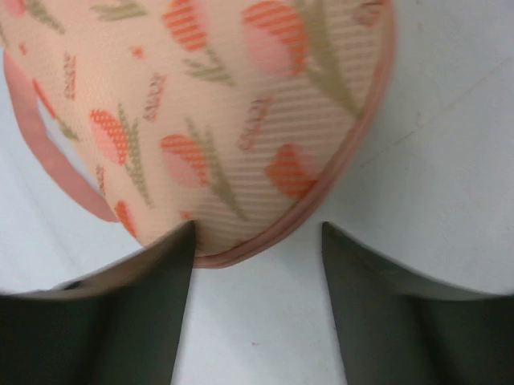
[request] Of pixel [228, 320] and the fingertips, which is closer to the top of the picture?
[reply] The fingertips.
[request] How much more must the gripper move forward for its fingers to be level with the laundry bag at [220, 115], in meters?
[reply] About 0.022 m.
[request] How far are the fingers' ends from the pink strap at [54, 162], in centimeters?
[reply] About 22.4 cm.
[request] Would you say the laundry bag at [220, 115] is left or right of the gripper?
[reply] Left.
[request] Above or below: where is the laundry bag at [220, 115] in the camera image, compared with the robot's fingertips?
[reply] Above.
